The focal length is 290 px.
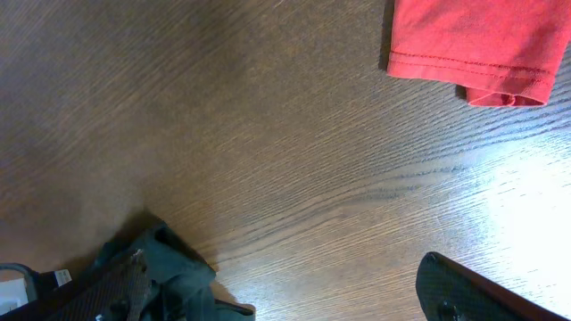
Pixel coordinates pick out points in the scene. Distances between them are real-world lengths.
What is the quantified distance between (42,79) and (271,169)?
0.238 metres

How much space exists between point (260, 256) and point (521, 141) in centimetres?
23.1

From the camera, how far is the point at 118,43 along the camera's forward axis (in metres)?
0.244

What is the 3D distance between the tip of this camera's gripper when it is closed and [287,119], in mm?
152

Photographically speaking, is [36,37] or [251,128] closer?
[251,128]

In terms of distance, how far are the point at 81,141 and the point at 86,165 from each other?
26 millimetres

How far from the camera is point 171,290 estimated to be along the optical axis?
30.4 cm

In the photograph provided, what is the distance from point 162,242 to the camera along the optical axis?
0.298m

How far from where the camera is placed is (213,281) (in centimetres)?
30.8

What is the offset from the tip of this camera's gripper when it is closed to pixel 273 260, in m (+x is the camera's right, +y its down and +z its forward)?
(-0.009, 0.064, 0.186)

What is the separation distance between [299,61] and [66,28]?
0.686 feet

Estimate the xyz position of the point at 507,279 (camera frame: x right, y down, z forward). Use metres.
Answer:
(0.182, 0.097, 0.232)

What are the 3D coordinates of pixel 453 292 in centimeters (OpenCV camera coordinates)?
(4.6, 3.5, 7.7)

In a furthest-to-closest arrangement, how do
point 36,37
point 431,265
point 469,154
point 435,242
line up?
point 36,37 > point 435,242 > point 469,154 > point 431,265

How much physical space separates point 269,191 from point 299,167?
3.6 cm

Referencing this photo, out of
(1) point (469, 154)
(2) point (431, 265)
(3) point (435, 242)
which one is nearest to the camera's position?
(2) point (431, 265)

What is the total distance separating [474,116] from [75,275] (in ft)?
1.510

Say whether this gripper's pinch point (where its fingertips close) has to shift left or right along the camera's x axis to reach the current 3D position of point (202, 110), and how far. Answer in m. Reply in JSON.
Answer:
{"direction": "left", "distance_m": 0.069}

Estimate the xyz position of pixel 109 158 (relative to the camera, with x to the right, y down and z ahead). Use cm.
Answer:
(-17.3, -0.1, 28.6)

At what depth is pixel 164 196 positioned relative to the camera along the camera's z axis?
286mm

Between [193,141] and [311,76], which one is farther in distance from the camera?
[193,141]

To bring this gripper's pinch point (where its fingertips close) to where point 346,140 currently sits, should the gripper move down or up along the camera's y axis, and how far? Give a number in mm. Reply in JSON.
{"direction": "up", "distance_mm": 50}

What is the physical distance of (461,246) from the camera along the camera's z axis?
23.2 centimetres

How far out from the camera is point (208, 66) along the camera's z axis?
23.2 cm

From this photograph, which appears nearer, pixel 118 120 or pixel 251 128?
pixel 251 128

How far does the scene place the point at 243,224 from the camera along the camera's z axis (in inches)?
10.80

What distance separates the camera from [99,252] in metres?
0.332
